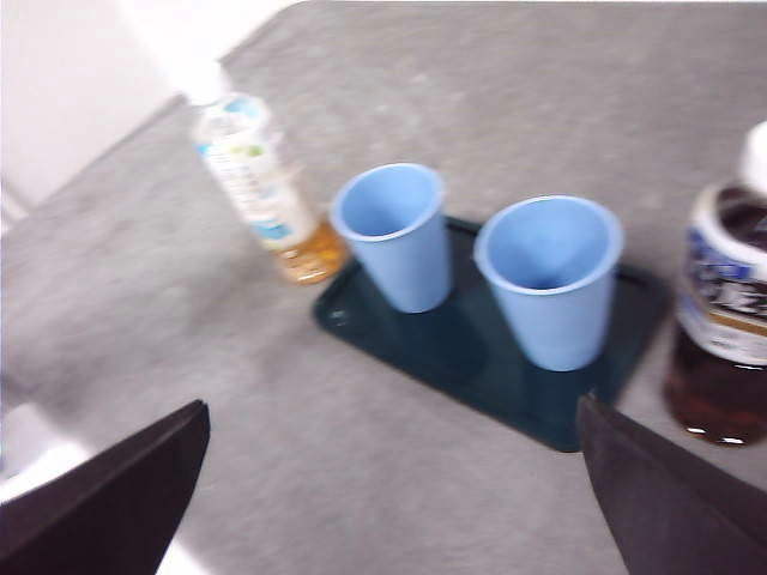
Operator: side-to-side offset of the bottle at [237, 138] from fingertips
Use a full sentence.
Robot: The off-center distance of the bottle at [237, 138] from the gripper centerline is 12.0 cm to the left.
Operator: Where does the ribbed blue plastic cup at [547, 252] sit laterally compared with the fingertips? Use a full sentence.
Robot: For the fingers to line up with the ribbed blue plastic cup at [547, 252], the hand should shift 10.8 cm to the right.
Operator: Approach-axis distance from fingertips to the bottle at [237, 138], please. Use a full sentence.
Robot: The along-axis distance from the fingertips to the bottle at [237, 138] works out to 32.6 cm.
Operator: Give the distance from the end effector fingertips to the tray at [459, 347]. Use a full sentence.
Robot: The gap from the gripper tips to the tray is around 30.9 cm.
Operator: How much up or down, in tool terms, separates the jaws' aim from the bottle at [237, 138]? Use a full sentence.
Robot: The TCP, moving up or down in the tool frame to center on the bottle at [237, 138], needs to go 2.7 cm up.
Operator: If the end effector travels 30 cm straight along where it's pointed, does it stop short of the ribbed blue plastic cup at [547, 252]? (yes/no)
Robot: No.
